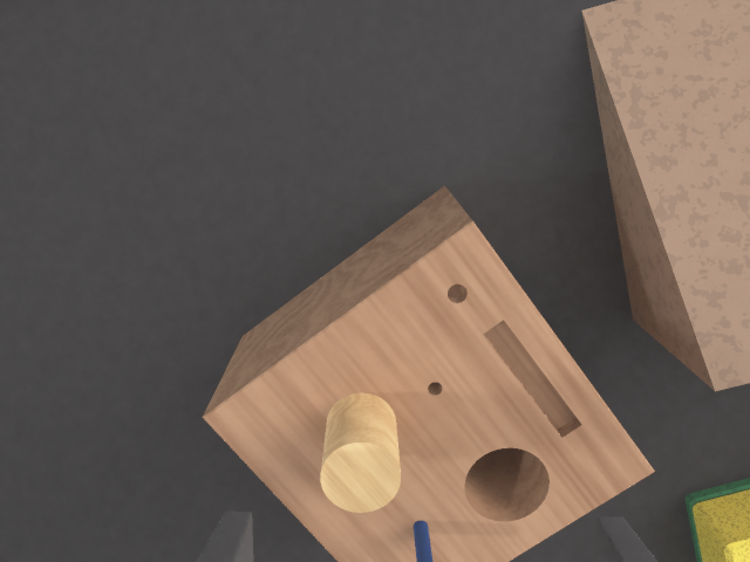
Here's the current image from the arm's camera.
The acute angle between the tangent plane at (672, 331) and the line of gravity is 0 degrees.
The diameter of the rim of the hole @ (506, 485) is 0.027 m.
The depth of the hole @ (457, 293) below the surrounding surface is 0.005 m.
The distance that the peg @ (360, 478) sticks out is 0.029 m.
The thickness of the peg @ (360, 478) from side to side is 0.022 m.
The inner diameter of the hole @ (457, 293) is 0.006 m.
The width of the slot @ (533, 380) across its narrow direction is 0.007 m.
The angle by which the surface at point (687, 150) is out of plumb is 62 degrees.
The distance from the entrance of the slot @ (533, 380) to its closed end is 0.005 m.
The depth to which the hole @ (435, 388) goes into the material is 0.007 m.
